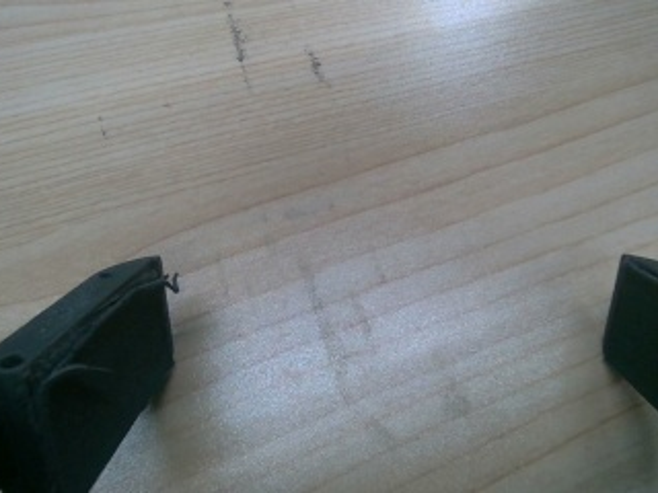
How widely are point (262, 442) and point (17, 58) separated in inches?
5.37

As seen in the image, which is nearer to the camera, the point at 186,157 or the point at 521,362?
the point at 521,362

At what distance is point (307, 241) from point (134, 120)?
63mm

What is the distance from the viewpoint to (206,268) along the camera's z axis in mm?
107

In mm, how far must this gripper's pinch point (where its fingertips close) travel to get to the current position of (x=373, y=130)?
41

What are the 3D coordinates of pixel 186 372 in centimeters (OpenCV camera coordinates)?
(-3.1, 2.7, 9.6)

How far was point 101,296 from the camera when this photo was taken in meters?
0.07

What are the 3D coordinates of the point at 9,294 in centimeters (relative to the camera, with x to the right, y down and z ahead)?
(-7.5, 1.1, 10.5)

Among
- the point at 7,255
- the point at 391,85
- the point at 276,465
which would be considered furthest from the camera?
the point at 391,85

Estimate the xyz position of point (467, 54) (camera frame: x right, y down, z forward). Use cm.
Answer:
(4.3, -5.9, 13.5)

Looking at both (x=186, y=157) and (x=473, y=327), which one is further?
(x=186, y=157)

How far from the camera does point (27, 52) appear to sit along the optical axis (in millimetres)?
140

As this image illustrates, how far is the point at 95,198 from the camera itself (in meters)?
0.12

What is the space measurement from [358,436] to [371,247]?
0.04 meters

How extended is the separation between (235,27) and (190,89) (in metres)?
0.03

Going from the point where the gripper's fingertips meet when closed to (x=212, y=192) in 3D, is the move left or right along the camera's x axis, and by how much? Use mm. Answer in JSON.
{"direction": "left", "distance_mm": 42}

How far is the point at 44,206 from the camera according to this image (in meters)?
0.12

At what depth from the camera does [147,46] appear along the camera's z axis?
0.459 feet

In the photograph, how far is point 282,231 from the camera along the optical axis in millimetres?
110

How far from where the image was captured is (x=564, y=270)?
0.341 feet

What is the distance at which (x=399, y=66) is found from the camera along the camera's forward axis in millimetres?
134

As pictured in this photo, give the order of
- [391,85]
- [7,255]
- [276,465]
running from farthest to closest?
[391,85] > [7,255] > [276,465]

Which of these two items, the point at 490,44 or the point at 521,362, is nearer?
the point at 521,362

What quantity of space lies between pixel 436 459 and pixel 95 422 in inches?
2.43

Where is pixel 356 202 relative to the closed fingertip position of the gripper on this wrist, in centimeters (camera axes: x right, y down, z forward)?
(-0.5, -1.9, 0.0)

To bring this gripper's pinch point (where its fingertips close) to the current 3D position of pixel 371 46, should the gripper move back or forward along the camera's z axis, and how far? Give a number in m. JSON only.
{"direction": "forward", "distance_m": 0.024}

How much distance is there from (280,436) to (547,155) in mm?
97
